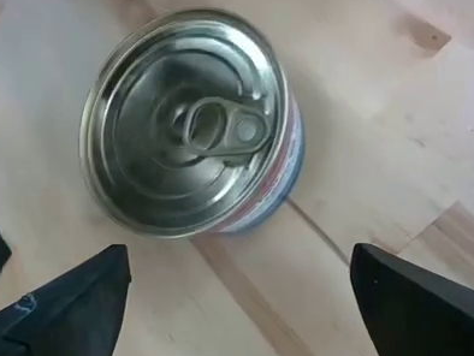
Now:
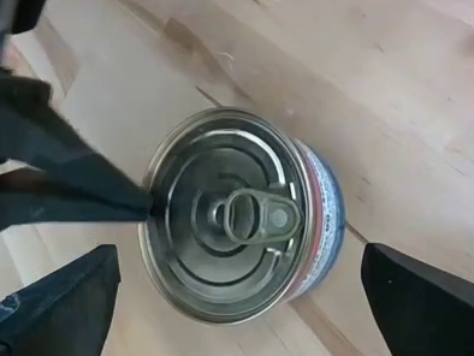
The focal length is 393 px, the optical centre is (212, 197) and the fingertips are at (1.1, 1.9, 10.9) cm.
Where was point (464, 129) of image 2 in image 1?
[389, 99]
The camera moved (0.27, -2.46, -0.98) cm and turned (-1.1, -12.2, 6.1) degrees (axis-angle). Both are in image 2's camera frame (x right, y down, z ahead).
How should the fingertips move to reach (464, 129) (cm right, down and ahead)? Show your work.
In image 1: (389, 99)
Lens distortion: small
Without the rotation = (389, 99) rotated by (1.1, 12.2, -6.1) degrees = (489, 52)
Disparity in y = 52 - 129 = -77 px
Pixels from centre = 52 - 197 = -145 px
Depth = (focal length × move down - pixels from centre × move ahead) / disparity = (393 × (-2.46) - (-145) × (-0.98)) / (-77) = (-966.78 - 142.1) / (-77) = -1108.88 / (-77) = 14.4 cm
Right of the camera ≈ 9.4 cm
Down from the camera ≈ -2.5 cm
Offset = (right, down, depth) - fingertips = (9.4, -2.5, 14.4) - (1.1, 1.9, 10.9) = (8.3, -4.4, 3.5) cm
If I closed now, would that point be between the fingertips? no
